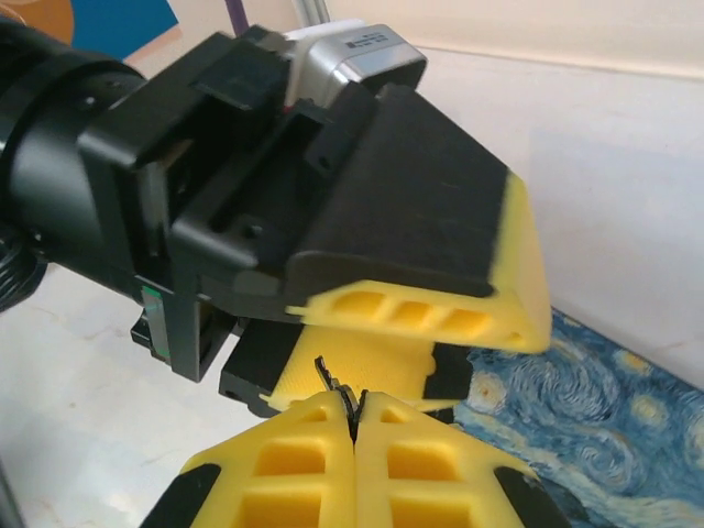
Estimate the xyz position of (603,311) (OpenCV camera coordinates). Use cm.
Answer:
(19.2, 3.7, 32.3)

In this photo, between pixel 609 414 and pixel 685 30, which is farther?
pixel 685 30

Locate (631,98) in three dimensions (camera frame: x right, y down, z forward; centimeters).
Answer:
(30.5, -17.7, 45.9)

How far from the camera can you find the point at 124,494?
1.092 ft

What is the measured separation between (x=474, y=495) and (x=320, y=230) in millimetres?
45

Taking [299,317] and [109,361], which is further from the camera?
[109,361]

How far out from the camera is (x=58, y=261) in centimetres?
11.3

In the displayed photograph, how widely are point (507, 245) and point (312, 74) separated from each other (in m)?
0.096

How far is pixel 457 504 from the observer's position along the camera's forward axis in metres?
0.059

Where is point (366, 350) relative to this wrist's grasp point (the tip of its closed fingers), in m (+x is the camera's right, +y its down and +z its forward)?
(0.004, -0.006, 0.042)

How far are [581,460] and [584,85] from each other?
0.446m

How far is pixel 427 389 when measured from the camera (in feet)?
0.443

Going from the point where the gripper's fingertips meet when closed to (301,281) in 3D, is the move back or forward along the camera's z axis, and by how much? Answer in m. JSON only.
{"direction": "back", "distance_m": 0.019}

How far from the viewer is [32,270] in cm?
11.8

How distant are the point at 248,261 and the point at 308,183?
0.024 metres

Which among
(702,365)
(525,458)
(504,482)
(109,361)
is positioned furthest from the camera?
(109,361)

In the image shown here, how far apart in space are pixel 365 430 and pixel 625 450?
0.621ft

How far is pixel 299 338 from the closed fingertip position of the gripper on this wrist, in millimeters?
45

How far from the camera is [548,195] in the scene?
40.6 centimetres

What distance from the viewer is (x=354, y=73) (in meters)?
0.141

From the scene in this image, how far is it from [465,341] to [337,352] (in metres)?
0.051

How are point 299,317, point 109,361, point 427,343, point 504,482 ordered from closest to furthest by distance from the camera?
1. point 504,482
2. point 299,317
3. point 427,343
4. point 109,361

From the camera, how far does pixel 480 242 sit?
0.083 metres

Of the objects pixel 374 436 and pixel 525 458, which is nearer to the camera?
pixel 374 436

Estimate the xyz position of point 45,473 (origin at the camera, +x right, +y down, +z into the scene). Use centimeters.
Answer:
(-25.8, 18.0, 36.3)

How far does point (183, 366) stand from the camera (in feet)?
0.390

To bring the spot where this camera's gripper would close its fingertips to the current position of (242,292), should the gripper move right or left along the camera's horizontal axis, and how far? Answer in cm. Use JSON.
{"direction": "left", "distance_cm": 2.1}
